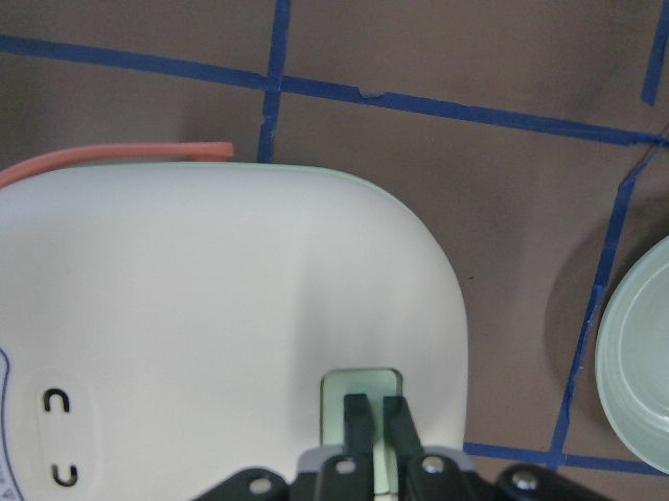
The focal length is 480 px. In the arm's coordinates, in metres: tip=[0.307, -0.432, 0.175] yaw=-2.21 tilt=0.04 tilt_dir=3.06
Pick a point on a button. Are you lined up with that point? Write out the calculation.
Button: pixel (337, 389)
Where the gripper would land: (349, 301)
Offset right in the picture ≈ -0.012 m
Offset up in the picture ≈ 0.012 m (measured in the arm's xy plane; from this camera angle, the point appears below the landing spot)
Picture right, in the arm's axes = (cos(yaw), sin(yaw)) = (cos(-2.21), sin(-2.21)) = (-0.597, -0.803)
Picture up, in the arm's axes = (-sin(yaw), cos(yaw)) = (0.803, -0.597)
Move = offset right * picture right + offset up * picture up = -0.012 * (-0.597, -0.803) + 0.012 * (0.803, -0.597) = (0.017, 0.002) m
Goal = tip + move = (0.307, -0.432) + (0.017, 0.002) = (0.324, -0.430) m
Distance to move = sqrt(0.017^2 + 0.002^2) = 0.017 m
Lined up (within 0.02 m)? 0.017 < 0.02, so yes
